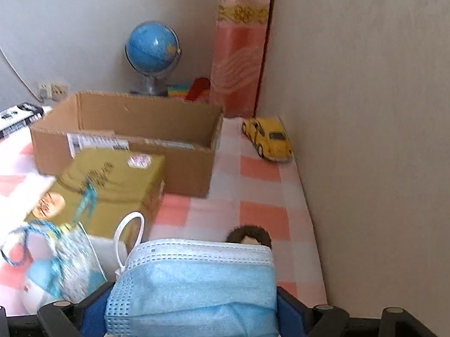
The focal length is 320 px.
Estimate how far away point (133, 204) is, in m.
0.258
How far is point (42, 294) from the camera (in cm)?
20.3
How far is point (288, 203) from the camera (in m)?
0.373
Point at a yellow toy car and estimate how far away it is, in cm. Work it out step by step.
Pixel: (268, 137)
Edge pixels: (253, 145), (286, 133)
Size in the image = sqrt((286 - 253)^2 + (145 - 133)^2) = 35 px
Actual size: about 5.3 cm
Distance from the camera = focal length * actual size / size in the image = 320 * 5.3 / 35 = 48.5 cm
